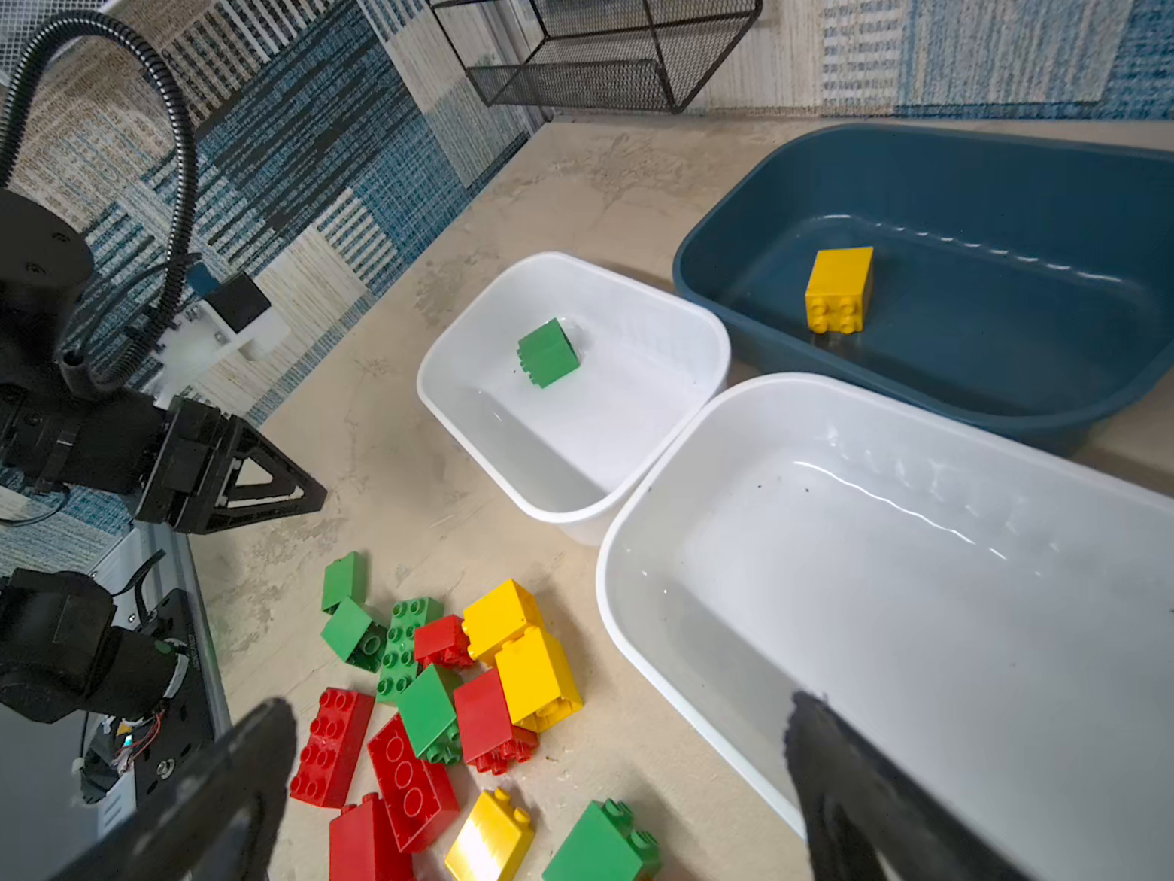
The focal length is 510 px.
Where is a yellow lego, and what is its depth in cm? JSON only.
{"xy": [838, 293], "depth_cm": 31.9}
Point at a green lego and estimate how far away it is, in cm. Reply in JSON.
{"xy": [426, 703], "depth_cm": 30.9}
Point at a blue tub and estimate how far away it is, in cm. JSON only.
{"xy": [1063, 258], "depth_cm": 28.6}
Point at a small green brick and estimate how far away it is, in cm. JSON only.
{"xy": [351, 634], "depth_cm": 36.8}
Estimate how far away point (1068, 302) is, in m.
0.282
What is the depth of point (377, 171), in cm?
69.2
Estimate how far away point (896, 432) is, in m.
0.239
